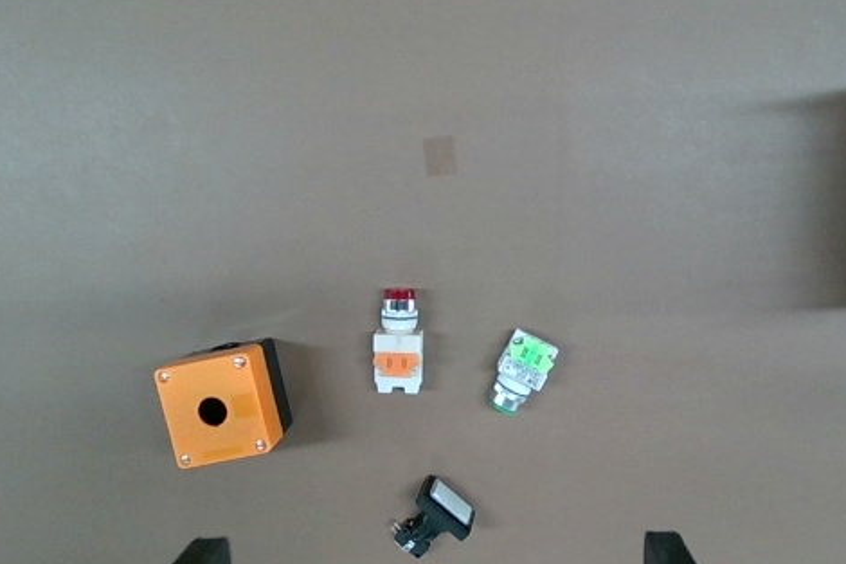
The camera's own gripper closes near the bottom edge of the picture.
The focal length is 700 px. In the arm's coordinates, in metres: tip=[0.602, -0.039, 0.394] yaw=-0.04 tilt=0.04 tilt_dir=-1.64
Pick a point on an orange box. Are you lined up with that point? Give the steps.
Orange box: at (222, 395)
Where the gripper would land: (474, 301)
Offset right in the image ≈ -0.185 m
Offset up in the image ≈ -0.056 m
Image right, in the arm's axes = (cos(yaw), sin(yaw)) = (cos(-0.04), sin(-0.04)) = (0.999, -0.040)
Image up, in the arm's axes = (-sin(yaw), cos(yaw)) = (0.040, 0.999)
Move = offset right · image right + offset up · image up = -0.185 · (0.999, -0.040) + (-0.056) · (0.040, 0.999) = (-0.187, -0.049) m
Target = tip + move = (0.602, -0.039) + (-0.187, -0.049) = (0.415, -0.088) m
Length of the move = √((-0.187)² + (-0.049)²) = 0.193 m
Lined up (within 0.02 m)? 0.193 ≥ 0.02, so no
